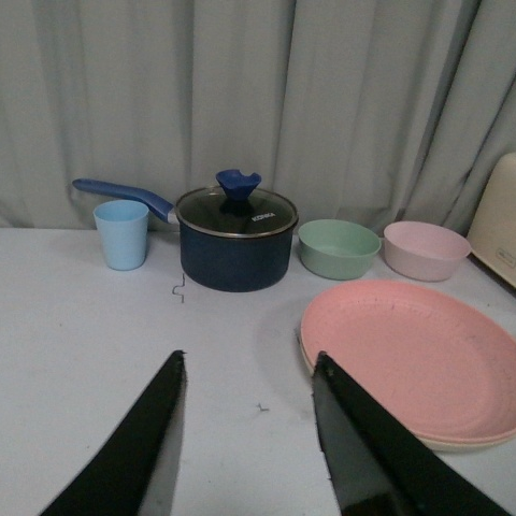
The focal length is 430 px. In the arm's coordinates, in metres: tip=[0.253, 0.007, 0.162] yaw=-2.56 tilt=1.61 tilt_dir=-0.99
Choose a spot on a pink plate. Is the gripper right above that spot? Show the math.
Pink plate: at (432, 359)
Spot straight below the gripper: below the image
Gap right in the image ≈ 0.251 m
Gap up in the image ≈ 0.284 m
Image right, in the arm's axes = (cos(yaw), sin(yaw)) = (cos(-2.56), sin(-2.56)) = (-0.836, -0.549)
Image up, in the arm's axes = (-sin(yaw), cos(yaw)) = (0.549, -0.836)
Move = gap right * image right + gap up * image up = 0.251 * (-0.836, -0.549) + 0.284 * (0.549, -0.836) = (-0.054, -0.375) m
Target = tip + move = (0.253, 0.007) + (-0.054, -0.375) = (0.199, -0.368) m
Distance to move = sqrt((-0.054)^2 + (-0.375)^2) = 0.379 m
Lined up (within 0.02 m)? 0.379 >= 0.02, so no
